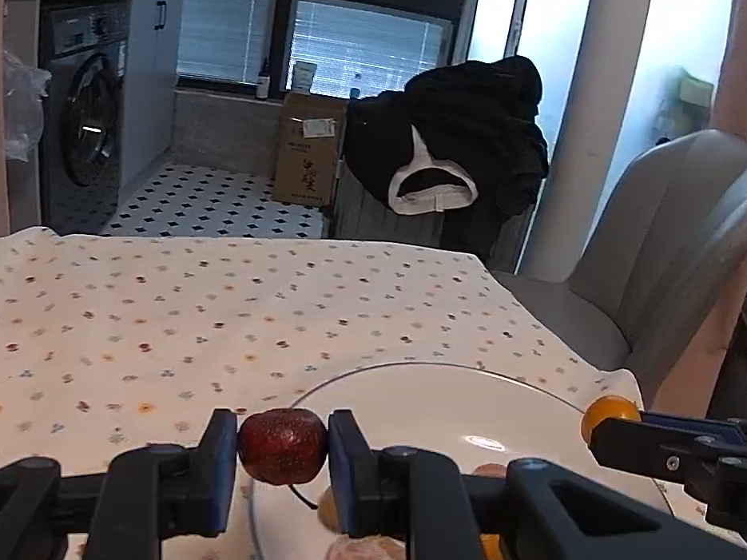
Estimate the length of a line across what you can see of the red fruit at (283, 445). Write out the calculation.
Actual size ≈ 1.8 cm
Endpoints: (283, 409), (283, 484)
Size in pixels = 484 - 409 = 75 px
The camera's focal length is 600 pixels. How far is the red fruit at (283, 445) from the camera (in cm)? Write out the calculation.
Depth = focal length × actual size / size in pixels = 600 × 1.8 / 75 = 14.4 cm
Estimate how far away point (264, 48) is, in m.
2.645
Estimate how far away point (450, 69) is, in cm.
118.9
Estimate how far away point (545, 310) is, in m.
1.110
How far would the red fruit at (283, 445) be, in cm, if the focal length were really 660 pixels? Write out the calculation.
Depth = focal length × actual size / size in pixels = 660 × 1.8 / 75 = 15.8 cm
